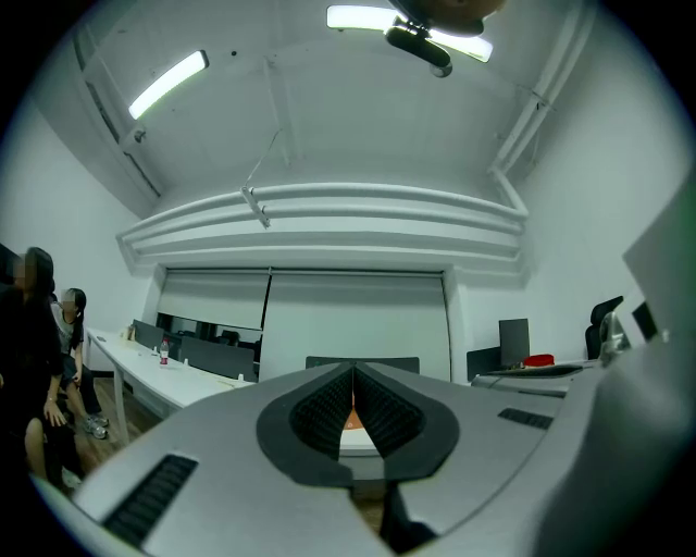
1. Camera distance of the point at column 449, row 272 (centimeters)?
The depth is 150.6 centimeters.
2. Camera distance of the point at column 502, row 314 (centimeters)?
The depth is 127.7 centimeters.
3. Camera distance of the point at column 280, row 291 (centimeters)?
The depth is 160.4 centimeters.
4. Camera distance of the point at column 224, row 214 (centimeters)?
The depth is 123.8 centimeters.
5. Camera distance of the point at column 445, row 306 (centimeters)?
The depth is 152.1 centimeters.
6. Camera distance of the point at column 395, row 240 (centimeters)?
The depth is 151.9 centimeters.
